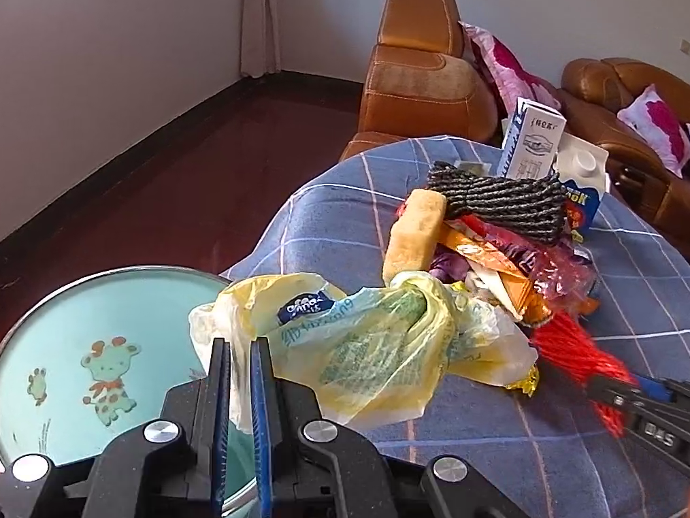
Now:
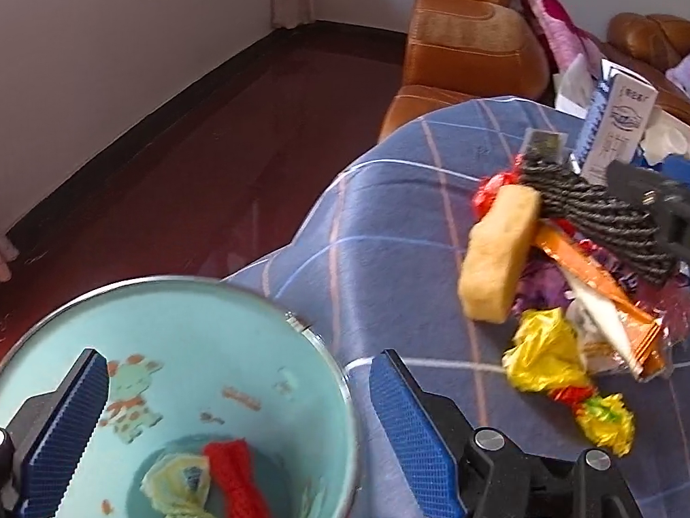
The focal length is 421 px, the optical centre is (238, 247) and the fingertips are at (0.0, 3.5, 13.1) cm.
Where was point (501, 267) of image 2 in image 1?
[417, 258]
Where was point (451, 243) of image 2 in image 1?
[378, 244]
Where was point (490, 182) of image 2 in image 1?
[411, 195]
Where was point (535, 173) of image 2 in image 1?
[442, 175]
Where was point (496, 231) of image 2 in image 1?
[412, 229]
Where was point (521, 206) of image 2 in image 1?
[432, 208]
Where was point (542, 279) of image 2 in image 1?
[450, 266]
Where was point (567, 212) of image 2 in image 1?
[469, 208]
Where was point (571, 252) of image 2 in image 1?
[473, 243]
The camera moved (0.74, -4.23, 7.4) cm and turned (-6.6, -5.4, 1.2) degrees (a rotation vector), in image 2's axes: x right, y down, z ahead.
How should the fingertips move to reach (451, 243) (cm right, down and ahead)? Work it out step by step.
Same point in image 1: (378, 244)
Lens distortion: large, but it mostly cancels out here
Without the rotation = (378, 244) rotated by (6.6, 5.4, -1.2) degrees = (424, 191)
Disparity in y = 191 - 243 = -52 px
Pixels from centre = 191 - 247 = -56 px
Depth = (focal length · move down - pixels from centre · move ahead) / disparity = (421 · (-4.23) - (-56) · 7.4) / (-52) = (-1780.83 - (-414.4)) / (-52) = -1366.43 / (-52) = 26.3 cm
Right of the camera ≈ 14.7 cm
Down from the camera ≈ -0.2 cm
Offset = (right, down, depth) - fingertips = (14.7, -0.2, 26.3) - (0.0, 3.5, 13.1) = (14.7, -3.7, 13.2) cm
Between the fingers? no
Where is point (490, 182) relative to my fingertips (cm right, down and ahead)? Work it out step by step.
Same point in image 1: (411, 195)
Lens distortion: too large to triangulate
Depth ≈ 27.6 cm
Right of the camera ≈ 19.3 cm
Down from the camera ≈ -4.9 cm
Offset = (right, down, depth) - fingertips = (19.3, -4.9, 27.6) - (0.0, 3.5, 13.1) = (19.3, -8.4, 14.5) cm
Between the fingers? no
